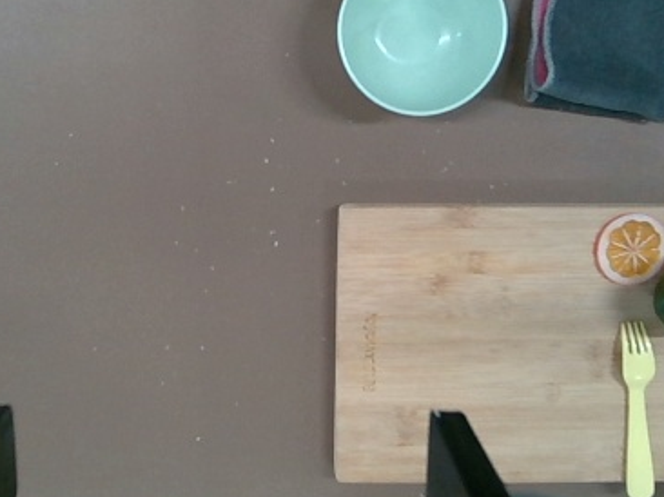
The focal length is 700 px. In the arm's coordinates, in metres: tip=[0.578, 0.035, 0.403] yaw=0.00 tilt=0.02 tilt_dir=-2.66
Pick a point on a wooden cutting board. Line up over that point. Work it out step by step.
Wooden cutting board: at (481, 312)
Going straight down, the gripper lands at: (265, 182)
Error right in the image ≈ 0.174 m
Error up in the image ≈ -0.107 m
Image right, in the arm's axes = (cos(yaw), sin(yaw)) = (cos(0.00), sin(0.00)) = (1.000, 0.000)
Image up, in the arm's axes = (-sin(yaw), cos(yaw)) = (0.000, 1.000)
Move = error right · image right + error up · image up = 0.174 · (1.000, 0.000) + (-0.107) · (0.000, 1.000) = (0.174, -0.107) m
New position = tip + move = (0.578, 0.035) + (0.174, -0.107) = (0.752, -0.072) m
Length of the move = √(0.174² + (-0.107)²) = 0.204 m
Lined up before the move (within 0.02 m)? 0.204 ≥ 0.02, so no
